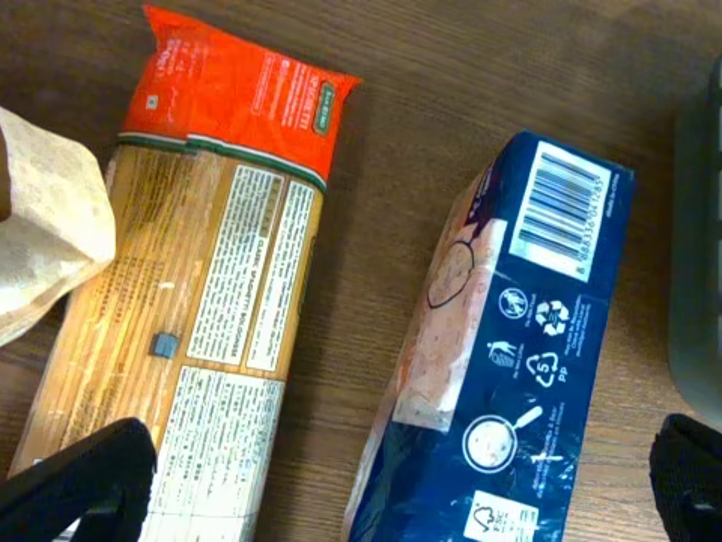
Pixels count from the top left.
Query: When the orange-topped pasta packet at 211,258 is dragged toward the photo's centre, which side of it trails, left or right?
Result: left
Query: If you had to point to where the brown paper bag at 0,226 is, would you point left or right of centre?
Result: left
